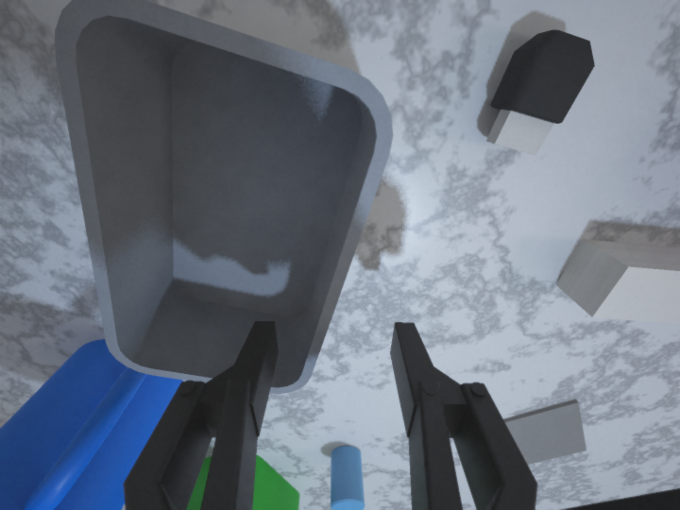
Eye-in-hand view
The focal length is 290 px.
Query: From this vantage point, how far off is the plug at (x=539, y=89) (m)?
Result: 0.098 m.
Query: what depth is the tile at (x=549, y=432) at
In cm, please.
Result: Around 23.6 cm.
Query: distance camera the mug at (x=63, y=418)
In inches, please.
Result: 5.4 in or so.
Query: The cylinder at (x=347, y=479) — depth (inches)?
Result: It's 8.8 in away.
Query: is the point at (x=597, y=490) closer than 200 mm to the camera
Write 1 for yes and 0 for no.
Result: 0
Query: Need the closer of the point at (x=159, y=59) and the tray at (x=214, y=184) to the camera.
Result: The point at (x=159, y=59), by the look of it.
